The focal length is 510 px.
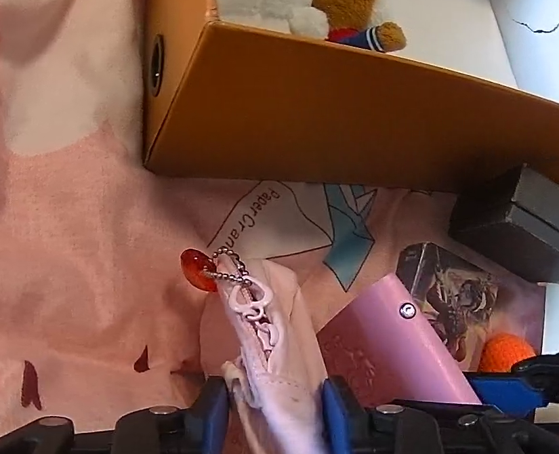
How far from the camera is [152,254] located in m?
0.186

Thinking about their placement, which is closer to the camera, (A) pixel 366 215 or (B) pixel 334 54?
(B) pixel 334 54

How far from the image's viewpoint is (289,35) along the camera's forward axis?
134mm

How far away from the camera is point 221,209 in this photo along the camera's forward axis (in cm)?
22.6

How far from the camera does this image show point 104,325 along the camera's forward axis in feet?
0.525

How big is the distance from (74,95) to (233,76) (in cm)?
7.3

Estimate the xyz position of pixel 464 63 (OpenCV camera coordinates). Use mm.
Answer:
(132, -119, 333)

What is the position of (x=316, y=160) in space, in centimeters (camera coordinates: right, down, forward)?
(1.7, -3.0, 22.4)

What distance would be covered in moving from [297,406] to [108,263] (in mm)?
83

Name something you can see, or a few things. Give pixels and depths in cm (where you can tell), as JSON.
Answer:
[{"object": "red charm", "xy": [198, 268]}, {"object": "orange box", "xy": [387, 121], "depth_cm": 18.9}, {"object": "soft pink pouch", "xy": [279, 358], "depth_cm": 13.3}]

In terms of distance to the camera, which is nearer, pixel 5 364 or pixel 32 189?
pixel 5 364

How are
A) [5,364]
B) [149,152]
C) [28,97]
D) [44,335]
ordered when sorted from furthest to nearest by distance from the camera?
[149,152], [28,97], [44,335], [5,364]

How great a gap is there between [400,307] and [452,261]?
0.101 metres

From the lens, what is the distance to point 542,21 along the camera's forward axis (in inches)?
12.76

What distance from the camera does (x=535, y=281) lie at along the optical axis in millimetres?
268

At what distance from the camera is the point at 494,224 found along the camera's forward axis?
0.234 m

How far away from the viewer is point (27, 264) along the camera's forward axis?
0.144m

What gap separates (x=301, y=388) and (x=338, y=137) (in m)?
0.108
